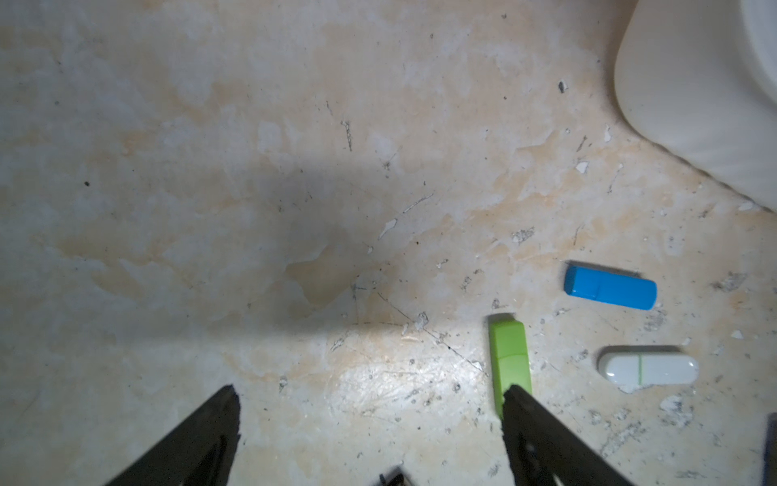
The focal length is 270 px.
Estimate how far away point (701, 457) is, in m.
0.17
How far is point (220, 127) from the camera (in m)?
0.15
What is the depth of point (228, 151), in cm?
15.3
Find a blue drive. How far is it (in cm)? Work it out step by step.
Location: (592, 284)
Edge pixels: (564, 278), (656, 297)
Span in pixels = sqrt((656 - 564)^2 + (297 - 278)^2) = 94 px
Physical span ≈ 5.3 cm
Distance from the camera = focal length * physical span / span in pixels = 270 * 5.3 / 94 = 15.2 cm
